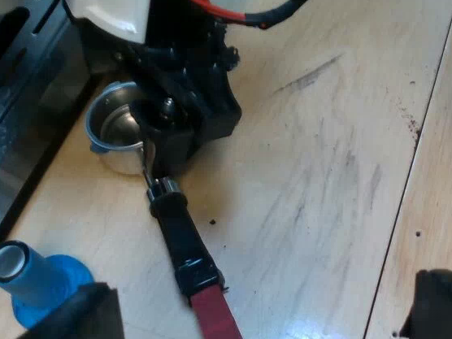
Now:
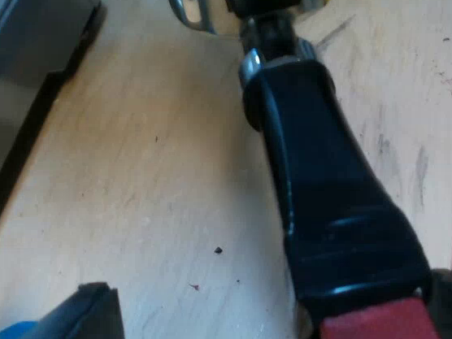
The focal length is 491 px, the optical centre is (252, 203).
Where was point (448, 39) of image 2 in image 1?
[414, 82]
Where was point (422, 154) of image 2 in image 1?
[377, 171]
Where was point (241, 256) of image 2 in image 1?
[229, 229]
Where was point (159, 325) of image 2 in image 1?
[160, 272]
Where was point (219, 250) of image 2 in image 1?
[213, 223]
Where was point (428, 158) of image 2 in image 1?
[381, 174]
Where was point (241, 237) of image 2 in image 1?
[230, 215]
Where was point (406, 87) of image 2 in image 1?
[375, 116]
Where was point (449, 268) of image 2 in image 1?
[382, 258]
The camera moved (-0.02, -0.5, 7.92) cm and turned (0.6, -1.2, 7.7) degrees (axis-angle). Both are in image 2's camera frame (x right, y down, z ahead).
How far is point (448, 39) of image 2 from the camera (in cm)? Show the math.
Match in image 1: (414, 82)
Lens distortion: small
Without the rotation = (414, 82) rotated by (-0.6, 1.2, -7.7) degrees = (408, 65)
Shift in x = 408 − 448 = -40 px
Pixels from centre = 408 − 252 = 156 px
Depth = (focal length × move right − pixels from centre × move ahead) / shift = (491 × (-0.02) − 156 × 7.92) / (-40) = (-9.82 − 1235.52) / (-40) = -1245.34 / (-40) = 31.1 cm
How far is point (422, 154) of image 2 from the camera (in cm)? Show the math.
Match in image 1: (377, 171)
Lens distortion: small
Without the rotation = (377, 171) rotated by (-0.6, 1.2, -7.7) degrees = (383, 159)
Shift in x = 383 − 422 = -39 px
Pixels from centre = 383 − 252 = 131 px
Depth = (focal length × move right − pixels from centre × move ahead) / shift = (491 × (-0.02) − 131 × 7.92) / (-39) = (-9.82 − 1037.52) / (-39) = -1047.34 / (-39) = 26.9 cm
